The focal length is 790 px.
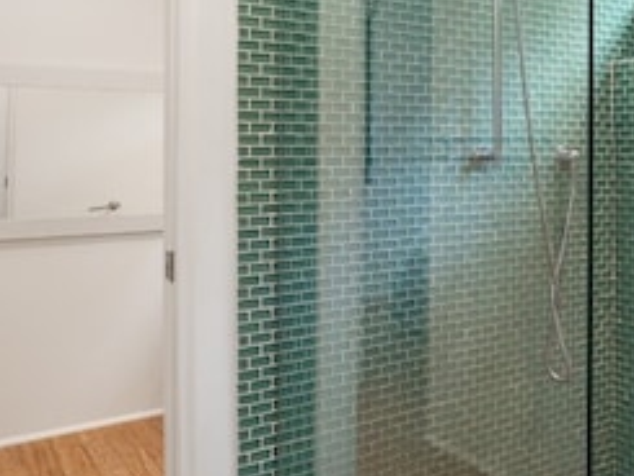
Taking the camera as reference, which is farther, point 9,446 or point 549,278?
point 9,446

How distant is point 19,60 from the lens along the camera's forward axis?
3371mm

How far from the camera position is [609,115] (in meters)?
2.33

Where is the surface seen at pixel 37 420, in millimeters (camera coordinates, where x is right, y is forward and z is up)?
(-1071, 3545, -708)

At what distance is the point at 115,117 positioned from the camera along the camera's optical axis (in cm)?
357

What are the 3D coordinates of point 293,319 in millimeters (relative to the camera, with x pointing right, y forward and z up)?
(-38, 1826, -176)

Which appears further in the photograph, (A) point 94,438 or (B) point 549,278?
(A) point 94,438

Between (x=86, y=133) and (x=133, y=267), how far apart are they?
61 cm

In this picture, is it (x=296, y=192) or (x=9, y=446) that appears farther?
(x=9, y=446)

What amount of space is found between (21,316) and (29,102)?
858mm

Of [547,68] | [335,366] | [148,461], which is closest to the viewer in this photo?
[547,68]

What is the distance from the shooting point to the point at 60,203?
3527mm

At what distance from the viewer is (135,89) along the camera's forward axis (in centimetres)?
358

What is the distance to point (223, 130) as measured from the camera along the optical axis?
5.74ft

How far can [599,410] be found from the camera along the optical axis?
2.36 metres

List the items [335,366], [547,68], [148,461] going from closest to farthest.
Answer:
[547,68] → [335,366] → [148,461]

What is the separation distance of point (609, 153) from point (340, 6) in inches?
42.8

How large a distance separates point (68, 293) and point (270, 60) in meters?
2.10

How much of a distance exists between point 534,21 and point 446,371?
2.46ft

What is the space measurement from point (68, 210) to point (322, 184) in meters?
2.04

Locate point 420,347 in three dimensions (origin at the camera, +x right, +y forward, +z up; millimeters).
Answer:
(226, 1677, -228)

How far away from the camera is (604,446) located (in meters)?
2.39

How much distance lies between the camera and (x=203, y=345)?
177 cm
